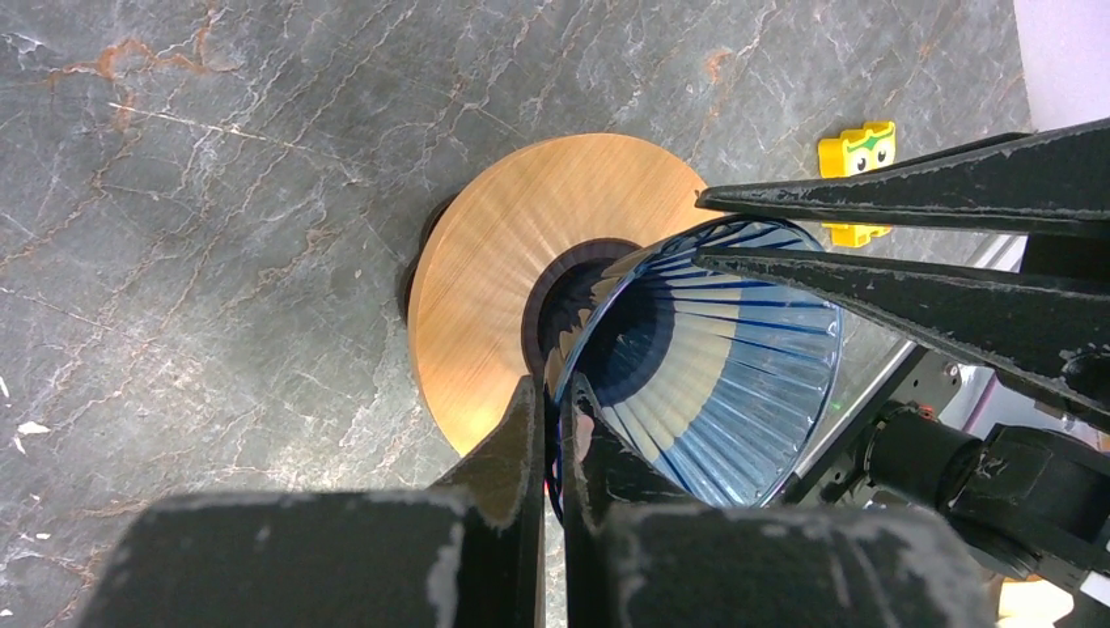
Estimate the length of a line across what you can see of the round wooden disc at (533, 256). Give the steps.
Real size ≈ 10.0 cm
Edges: (414, 370), (652, 144)
Apparent size = √((652 - 414)² + (370 - 144)²) = 328 px
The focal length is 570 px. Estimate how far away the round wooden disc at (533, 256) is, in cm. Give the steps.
Depth = focal length · real size / apparent size = 570 · 10.0 / 328 = 17.4 cm
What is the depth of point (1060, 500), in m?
0.32
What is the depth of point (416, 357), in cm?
16.0
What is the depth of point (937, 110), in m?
0.39
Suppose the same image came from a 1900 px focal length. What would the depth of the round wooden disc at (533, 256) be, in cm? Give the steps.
Depth = focal length · real size / apparent size = 1900 · 10.0 / 328 = 57.9 cm
